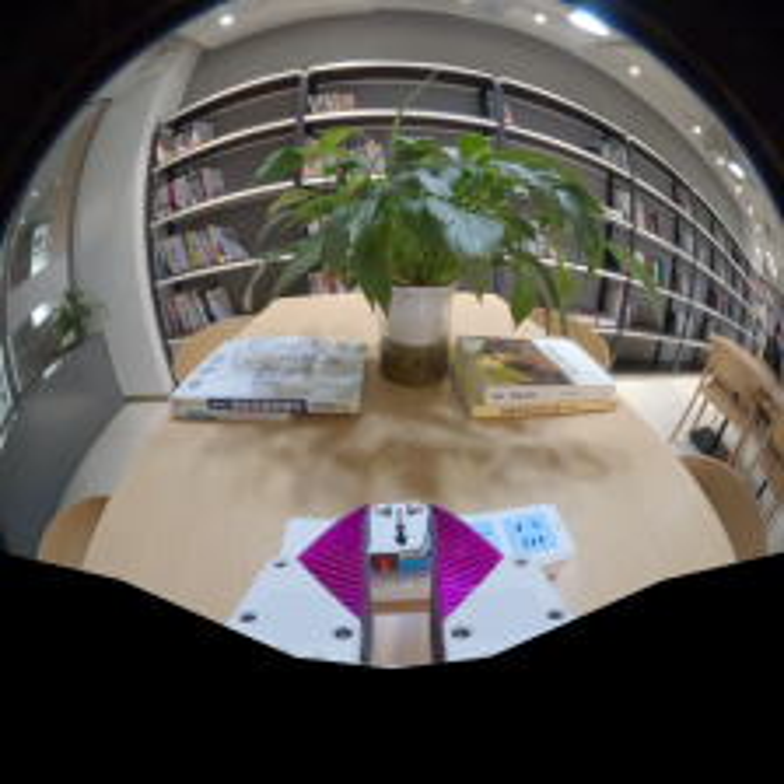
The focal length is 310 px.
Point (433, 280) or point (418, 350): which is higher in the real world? point (433, 280)
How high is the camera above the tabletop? 21.0 centimeters
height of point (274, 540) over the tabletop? 0.0 centimeters
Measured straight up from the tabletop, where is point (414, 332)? 7.5 centimeters
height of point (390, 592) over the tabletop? 2.0 centimeters
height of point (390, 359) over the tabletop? 3.4 centimeters
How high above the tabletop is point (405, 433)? 0.0 centimeters
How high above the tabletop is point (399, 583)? 2.9 centimeters
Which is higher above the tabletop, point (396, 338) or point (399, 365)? point (396, 338)
